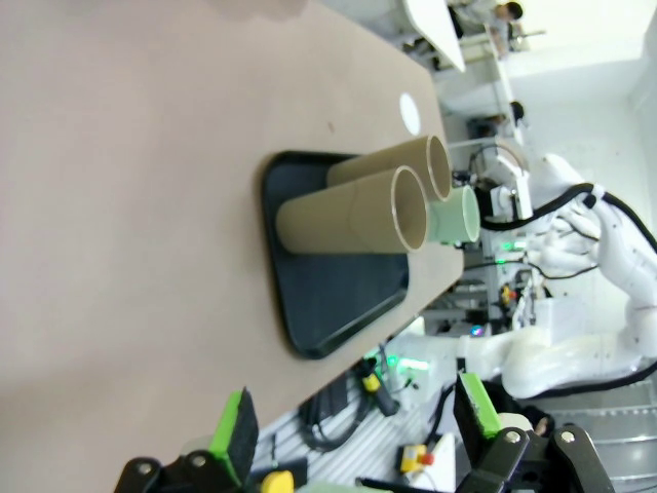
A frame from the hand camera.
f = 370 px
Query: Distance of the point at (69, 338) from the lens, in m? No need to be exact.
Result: 0.24 metres
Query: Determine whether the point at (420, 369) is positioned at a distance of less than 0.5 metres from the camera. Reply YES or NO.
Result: NO
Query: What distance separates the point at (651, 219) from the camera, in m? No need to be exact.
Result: 3.59 metres
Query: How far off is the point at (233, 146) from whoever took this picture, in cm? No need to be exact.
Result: 39 centimetres
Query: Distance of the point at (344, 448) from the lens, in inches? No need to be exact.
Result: 30 inches
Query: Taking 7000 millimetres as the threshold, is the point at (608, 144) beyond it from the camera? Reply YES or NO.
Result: NO
